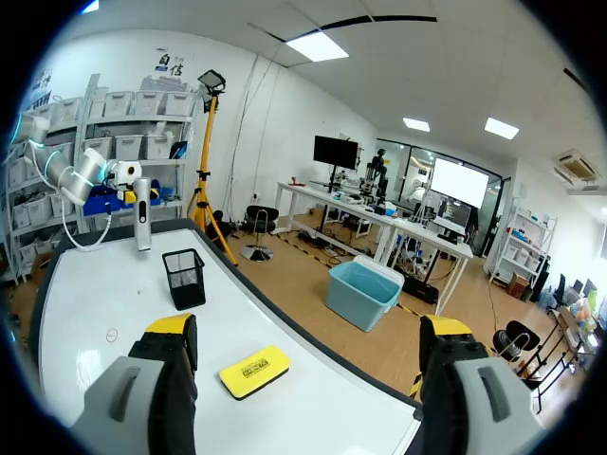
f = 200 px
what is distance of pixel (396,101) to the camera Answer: 293.3 cm from the camera.
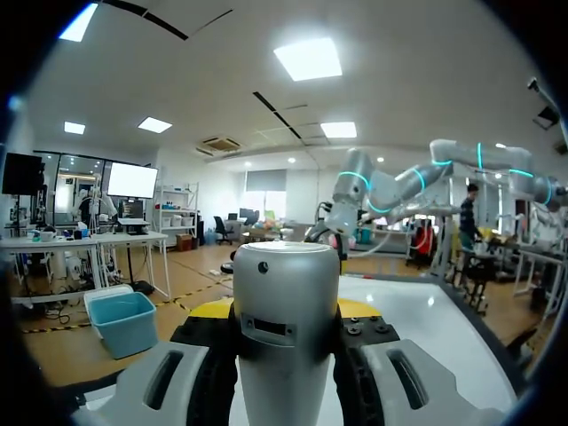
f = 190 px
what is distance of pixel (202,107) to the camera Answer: 236.4 cm from the camera.
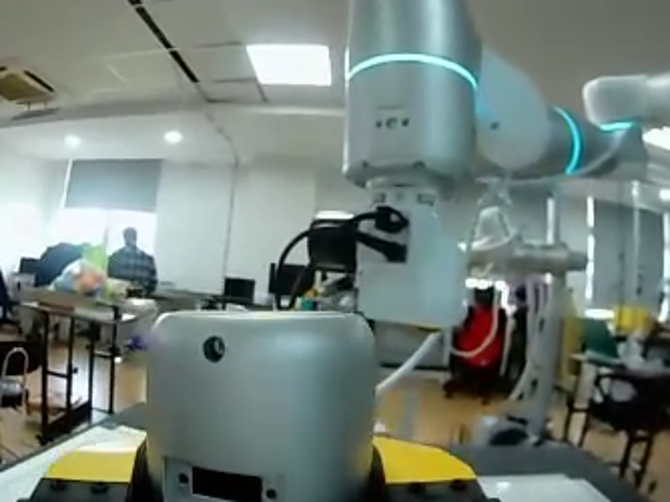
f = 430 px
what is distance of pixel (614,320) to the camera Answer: 369.5 cm from the camera.
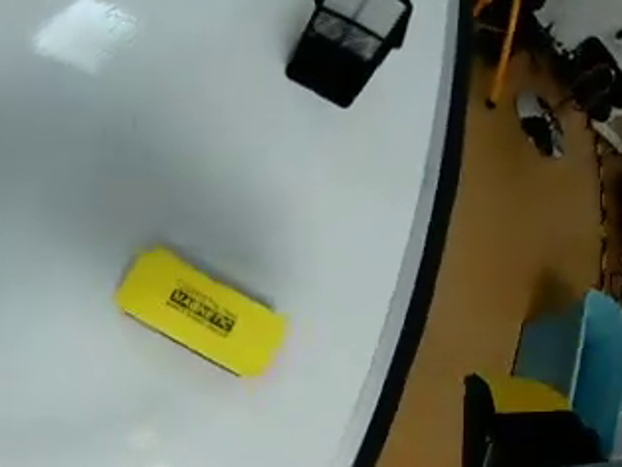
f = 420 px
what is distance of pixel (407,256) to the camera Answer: 36.3 cm from the camera.
